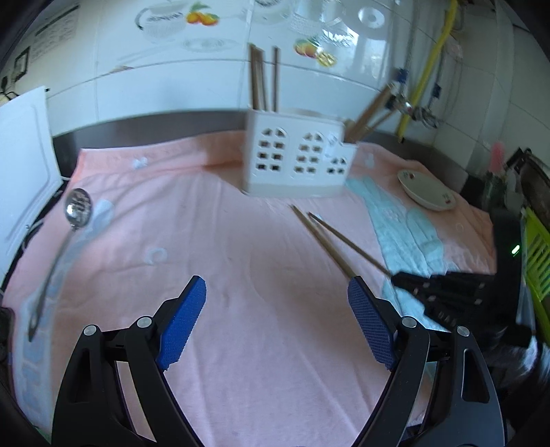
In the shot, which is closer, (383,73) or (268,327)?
(268,327)

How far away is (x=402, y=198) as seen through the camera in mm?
446

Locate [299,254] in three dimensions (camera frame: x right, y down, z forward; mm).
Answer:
(29, 41, 266)

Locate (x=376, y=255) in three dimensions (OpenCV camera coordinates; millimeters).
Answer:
(147, 48, 286)

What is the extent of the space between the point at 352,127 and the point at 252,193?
0.205 metres

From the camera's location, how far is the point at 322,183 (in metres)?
0.369

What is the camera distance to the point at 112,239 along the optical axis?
22.4 centimetres

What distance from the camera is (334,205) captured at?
369mm

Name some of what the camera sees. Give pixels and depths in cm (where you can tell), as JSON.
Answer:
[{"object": "metal slotted spoon", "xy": [78, 206]}, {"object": "holder", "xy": [299, 162], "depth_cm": 32.8}]

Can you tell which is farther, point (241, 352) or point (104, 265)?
point (104, 265)

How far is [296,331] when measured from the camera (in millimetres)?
187

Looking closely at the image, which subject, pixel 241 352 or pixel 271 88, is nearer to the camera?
pixel 241 352

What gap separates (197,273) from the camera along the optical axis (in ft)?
0.723

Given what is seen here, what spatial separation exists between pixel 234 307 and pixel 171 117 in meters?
0.368

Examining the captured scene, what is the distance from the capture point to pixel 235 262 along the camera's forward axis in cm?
24.2

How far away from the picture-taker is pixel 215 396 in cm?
12.6

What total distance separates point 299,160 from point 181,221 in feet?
0.663

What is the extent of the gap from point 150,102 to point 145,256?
1.057ft
